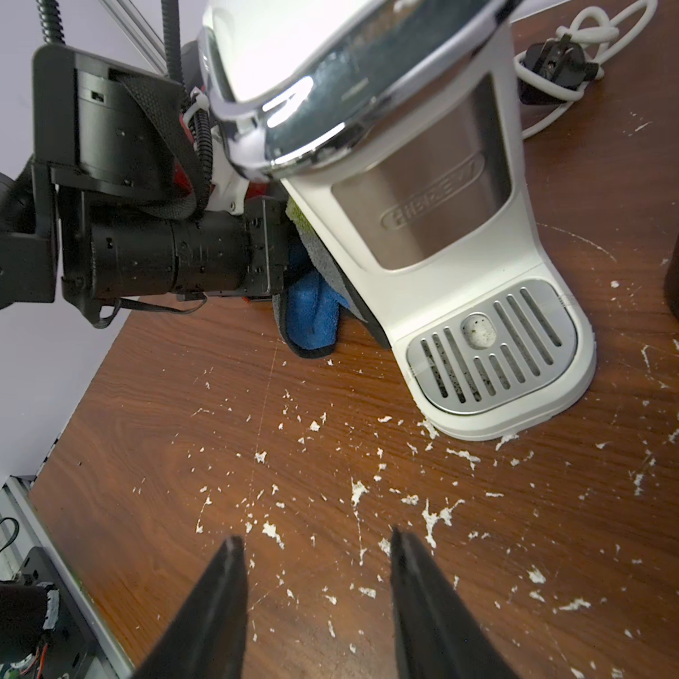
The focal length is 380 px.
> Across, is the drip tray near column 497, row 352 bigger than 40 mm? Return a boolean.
true
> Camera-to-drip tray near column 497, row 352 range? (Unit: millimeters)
About 242 mm from the camera.
